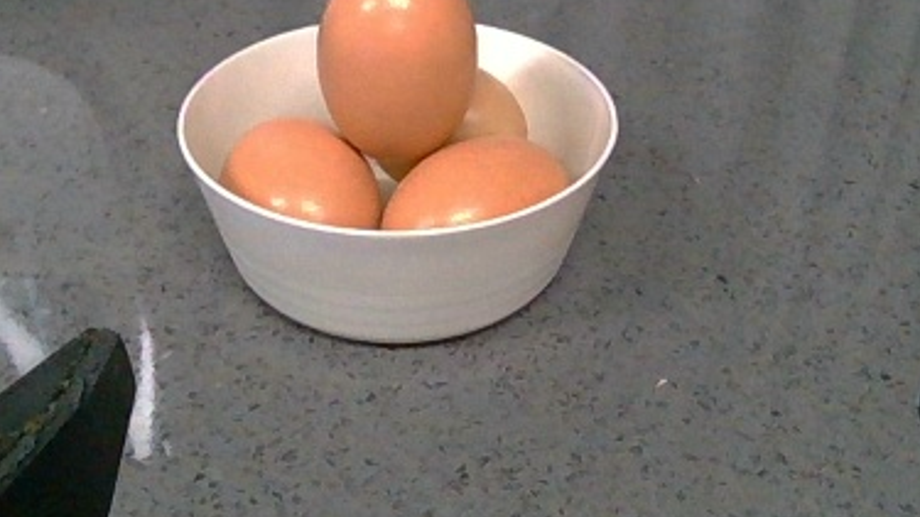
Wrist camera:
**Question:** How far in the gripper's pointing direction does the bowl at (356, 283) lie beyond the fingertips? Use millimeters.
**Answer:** ~111mm

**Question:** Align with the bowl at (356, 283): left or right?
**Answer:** left

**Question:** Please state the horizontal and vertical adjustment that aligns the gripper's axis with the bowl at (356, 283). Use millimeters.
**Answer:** 26mm left; 78mm down

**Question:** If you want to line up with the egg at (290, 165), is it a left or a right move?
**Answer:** left

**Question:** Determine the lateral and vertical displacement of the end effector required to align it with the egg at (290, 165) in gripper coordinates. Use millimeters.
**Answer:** 45mm left; 64mm down

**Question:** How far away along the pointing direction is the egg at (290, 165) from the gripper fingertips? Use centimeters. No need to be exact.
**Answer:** ~14cm

